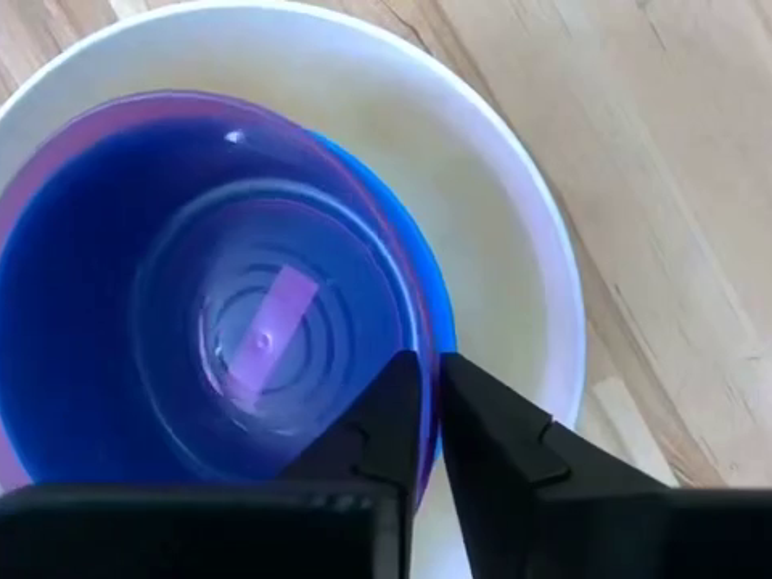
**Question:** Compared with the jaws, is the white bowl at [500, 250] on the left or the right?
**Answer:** Right.

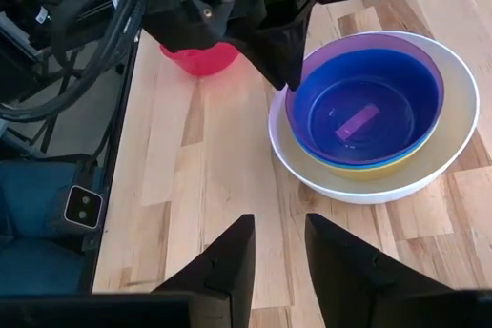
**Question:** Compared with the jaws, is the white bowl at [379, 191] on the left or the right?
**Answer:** Right.

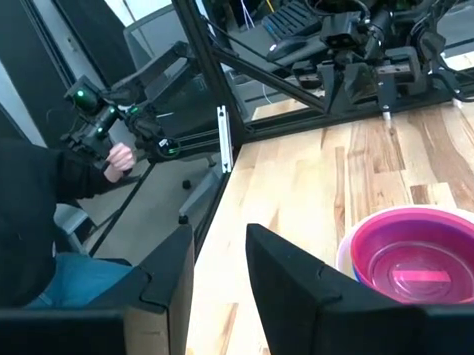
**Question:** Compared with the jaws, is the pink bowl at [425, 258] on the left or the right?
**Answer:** Right.

